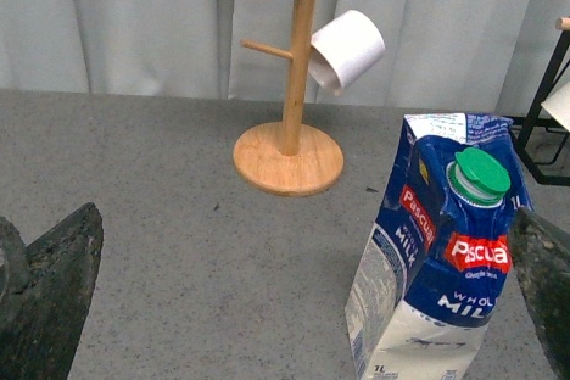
[request] If the camera wanted to lean toward the carton @ (434, 268), which way would it lean, left or right?
[reply] right
[request] If this photo were rotated 90 degrees clockwise, would the carton @ (434, 268) end up nearer the top or bottom?
[reply] bottom
